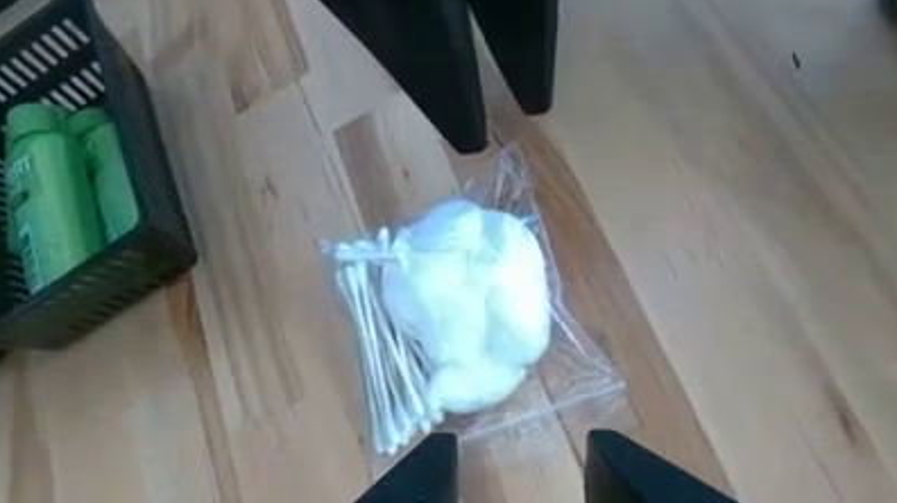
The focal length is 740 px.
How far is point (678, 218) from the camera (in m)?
0.270
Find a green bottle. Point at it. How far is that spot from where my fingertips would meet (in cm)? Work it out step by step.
Where the fingertips would meet: pixel (534, 457), depth ≈ 10.9 cm
Green bottle: pixel (48, 184), depth ≈ 32.3 cm
Ahead = object depth - fingertip depth = 32.3 - 10.9 = 21.4 cm
Right of the fingertips ≈ -19.5 cm
Down from the fingertips ≈ -8.4 cm
Straight-line distance = √(ahead² + right² + down²) = √(21.4² + (-19.5)² + (-8.4)²) = 30.1 cm
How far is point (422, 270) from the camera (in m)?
0.268
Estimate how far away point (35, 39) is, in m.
0.360
